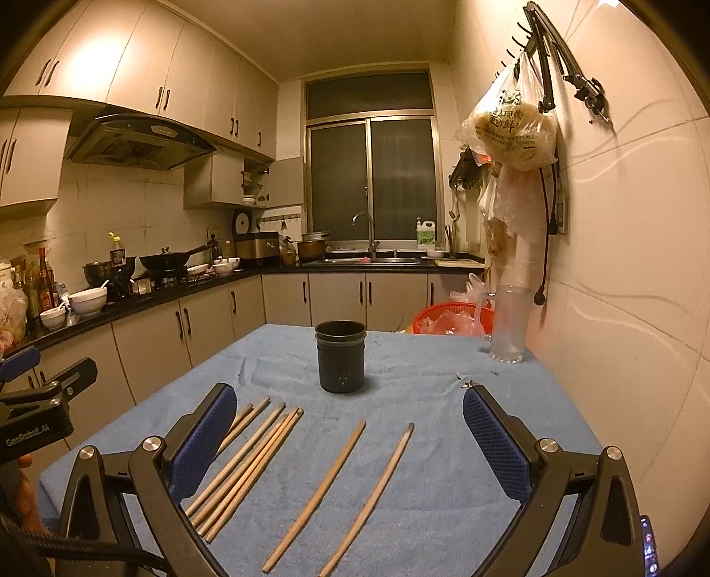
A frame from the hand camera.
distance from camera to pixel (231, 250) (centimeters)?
208.0 cm

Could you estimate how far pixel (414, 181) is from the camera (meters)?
2.008 m

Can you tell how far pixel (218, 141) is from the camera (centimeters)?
143.9 cm

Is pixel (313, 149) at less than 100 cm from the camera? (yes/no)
no

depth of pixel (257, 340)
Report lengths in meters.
0.647 m

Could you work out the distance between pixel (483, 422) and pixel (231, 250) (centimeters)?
230.2 cm

